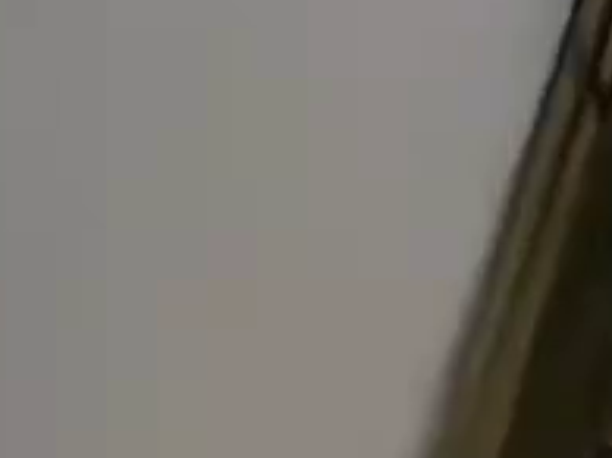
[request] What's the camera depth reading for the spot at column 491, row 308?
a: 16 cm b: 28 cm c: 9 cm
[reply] b: 28 cm
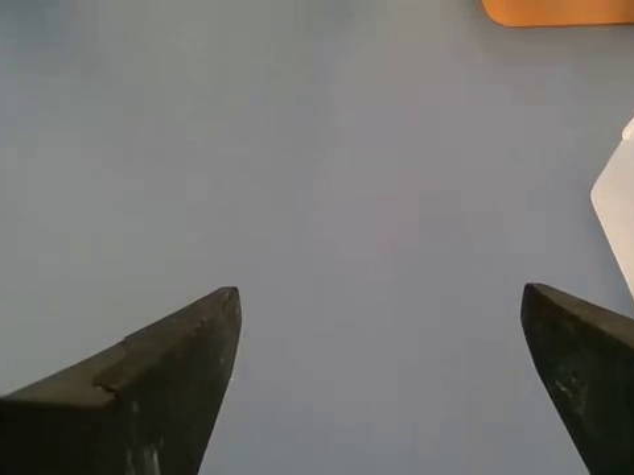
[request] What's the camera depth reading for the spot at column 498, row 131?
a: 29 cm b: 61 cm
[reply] a: 29 cm
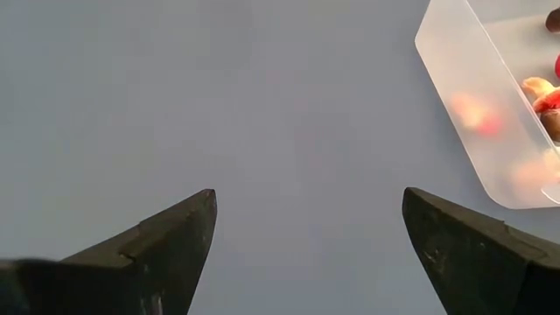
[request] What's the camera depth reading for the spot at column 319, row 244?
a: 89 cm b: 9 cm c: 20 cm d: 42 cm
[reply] c: 20 cm
